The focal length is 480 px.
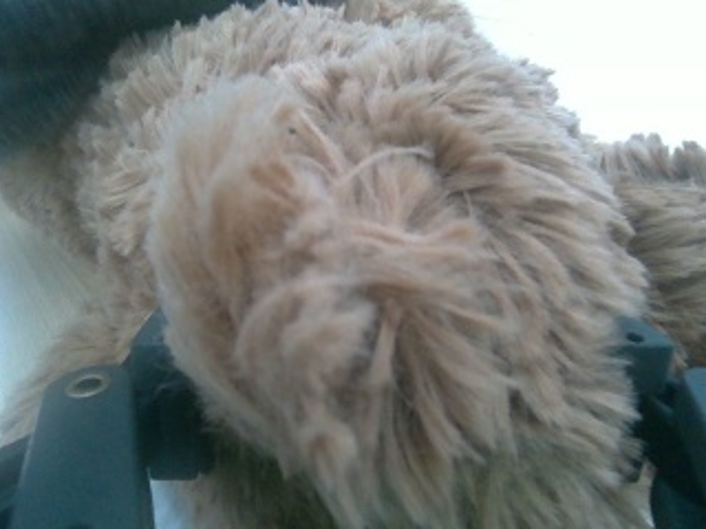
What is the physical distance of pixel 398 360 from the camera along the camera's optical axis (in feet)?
0.224

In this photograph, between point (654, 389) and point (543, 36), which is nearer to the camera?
point (654, 389)

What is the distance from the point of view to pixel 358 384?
0.067m

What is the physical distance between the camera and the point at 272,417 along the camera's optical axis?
0.224ft

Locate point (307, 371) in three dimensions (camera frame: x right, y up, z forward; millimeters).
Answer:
(-6, -15, 66)

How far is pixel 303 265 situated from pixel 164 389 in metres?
0.032

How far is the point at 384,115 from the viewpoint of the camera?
7.9 centimetres

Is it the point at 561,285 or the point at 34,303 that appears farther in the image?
the point at 34,303

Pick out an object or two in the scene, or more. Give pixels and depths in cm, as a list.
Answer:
- bear (384, 298): 7.0 cm

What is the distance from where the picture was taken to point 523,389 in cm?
7.0

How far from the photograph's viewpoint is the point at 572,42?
0.308 metres

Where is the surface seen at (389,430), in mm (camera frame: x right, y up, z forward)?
(5, -23, 66)

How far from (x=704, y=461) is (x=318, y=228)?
5.9cm

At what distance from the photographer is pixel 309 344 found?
0.218 ft

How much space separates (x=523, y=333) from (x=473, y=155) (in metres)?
0.029

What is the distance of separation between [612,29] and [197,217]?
0.334 m

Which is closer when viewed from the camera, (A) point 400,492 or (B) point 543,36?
(A) point 400,492

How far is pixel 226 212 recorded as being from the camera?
0.072 metres
